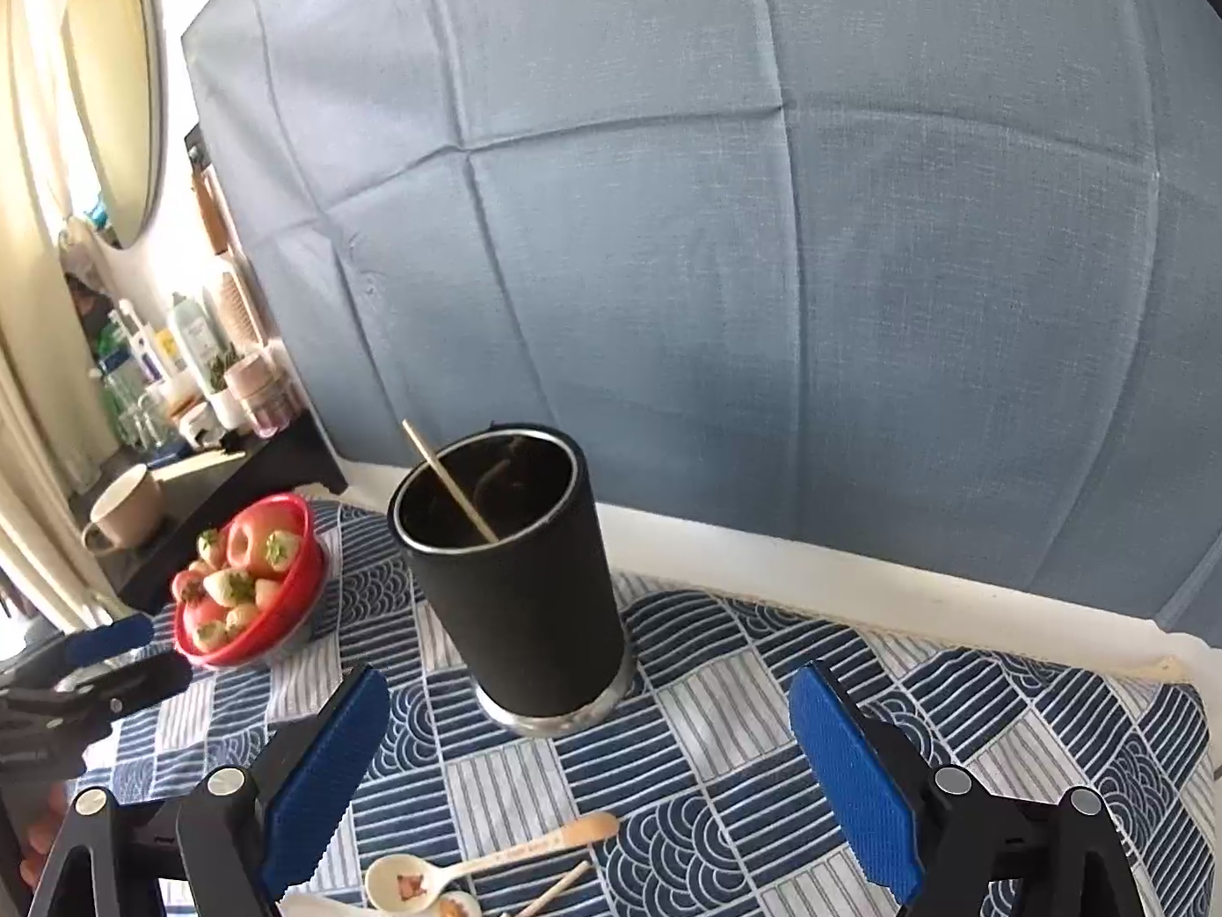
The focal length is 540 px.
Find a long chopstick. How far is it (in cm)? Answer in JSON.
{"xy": [478, 527], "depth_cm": 31.0}
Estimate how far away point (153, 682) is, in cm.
15.1
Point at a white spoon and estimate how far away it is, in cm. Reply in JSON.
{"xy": [400, 884], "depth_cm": 25.7}
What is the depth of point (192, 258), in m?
0.514
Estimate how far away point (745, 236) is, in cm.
25.8
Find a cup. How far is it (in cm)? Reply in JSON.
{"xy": [527, 610], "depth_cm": 26.1}
